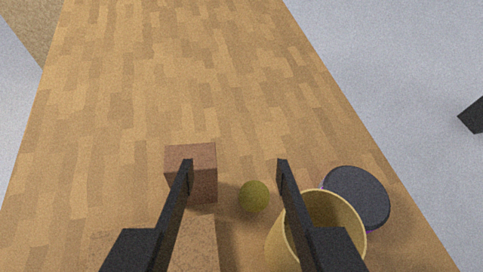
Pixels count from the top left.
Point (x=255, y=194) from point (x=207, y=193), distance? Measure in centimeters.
6
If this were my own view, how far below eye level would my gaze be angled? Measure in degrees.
55
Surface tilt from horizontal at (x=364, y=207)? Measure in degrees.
0
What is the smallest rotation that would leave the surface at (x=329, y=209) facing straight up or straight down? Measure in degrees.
90
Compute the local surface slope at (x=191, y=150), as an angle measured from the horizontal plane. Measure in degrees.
0
